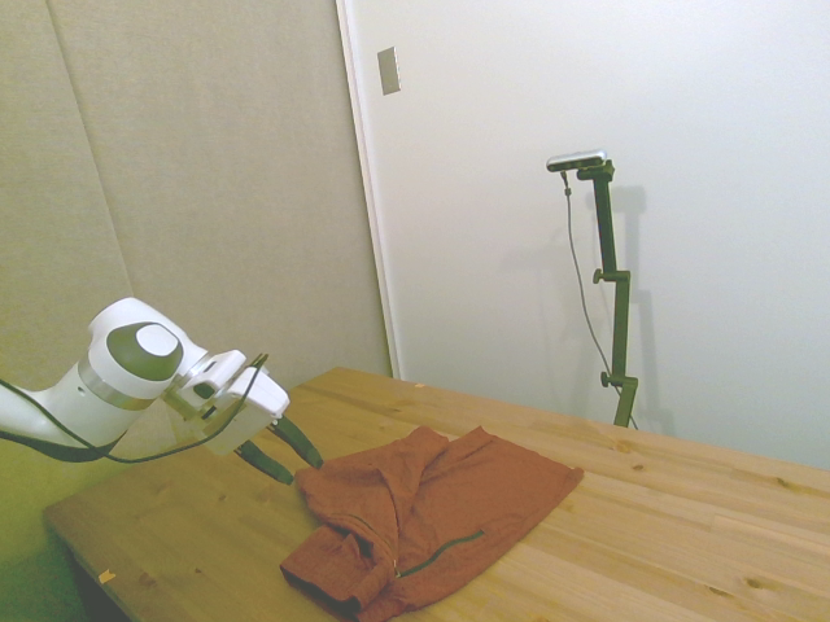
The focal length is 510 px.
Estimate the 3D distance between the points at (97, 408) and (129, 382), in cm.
4.5
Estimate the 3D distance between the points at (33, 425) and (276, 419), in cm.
27.0
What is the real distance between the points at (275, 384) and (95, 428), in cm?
20.9
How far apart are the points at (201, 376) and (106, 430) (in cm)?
12.4
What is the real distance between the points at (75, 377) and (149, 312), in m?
0.13
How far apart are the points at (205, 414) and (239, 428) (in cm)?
4.9
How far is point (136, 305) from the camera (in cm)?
67.8
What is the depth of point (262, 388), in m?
0.67
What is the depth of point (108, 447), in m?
0.61
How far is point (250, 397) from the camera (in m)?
0.66
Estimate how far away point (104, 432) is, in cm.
59.0
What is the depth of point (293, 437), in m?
0.71
